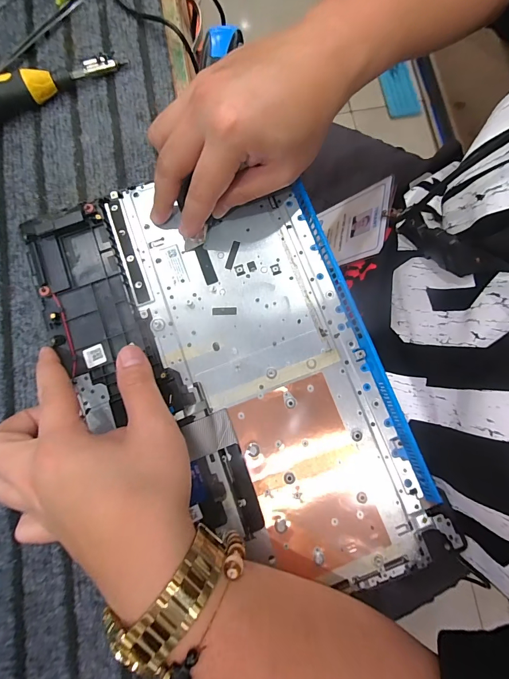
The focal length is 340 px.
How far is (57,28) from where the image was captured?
0.983ft

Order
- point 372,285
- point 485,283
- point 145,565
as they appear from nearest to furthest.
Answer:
point 145,565 → point 485,283 → point 372,285

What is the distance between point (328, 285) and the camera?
272mm

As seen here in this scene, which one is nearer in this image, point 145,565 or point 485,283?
point 145,565

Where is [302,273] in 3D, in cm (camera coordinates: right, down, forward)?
(4.0, -5.7, 27.2)

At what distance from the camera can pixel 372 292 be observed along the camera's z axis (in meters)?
0.33

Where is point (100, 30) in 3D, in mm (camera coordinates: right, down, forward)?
(-150, -303, 301)

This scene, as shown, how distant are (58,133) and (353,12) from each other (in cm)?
26.2

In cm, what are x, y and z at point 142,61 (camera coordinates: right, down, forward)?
(-10.6, -26.4, 29.5)

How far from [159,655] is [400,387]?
0.24 m

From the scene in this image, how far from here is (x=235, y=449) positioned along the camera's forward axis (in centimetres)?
25.9

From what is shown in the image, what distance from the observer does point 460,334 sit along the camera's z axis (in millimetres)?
247

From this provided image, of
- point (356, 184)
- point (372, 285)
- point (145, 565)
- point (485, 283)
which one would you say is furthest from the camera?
point (356, 184)

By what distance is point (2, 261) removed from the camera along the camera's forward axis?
28.5cm

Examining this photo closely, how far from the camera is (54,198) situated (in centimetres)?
28.6

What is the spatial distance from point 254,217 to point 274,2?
1583 mm

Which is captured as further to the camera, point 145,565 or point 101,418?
point 101,418

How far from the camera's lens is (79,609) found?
263mm

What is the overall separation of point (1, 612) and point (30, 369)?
171mm

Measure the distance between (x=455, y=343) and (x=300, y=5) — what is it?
1694mm

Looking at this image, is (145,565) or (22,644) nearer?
(145,565)

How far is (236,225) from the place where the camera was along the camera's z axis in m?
0.28

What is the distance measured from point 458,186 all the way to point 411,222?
2.26 inches
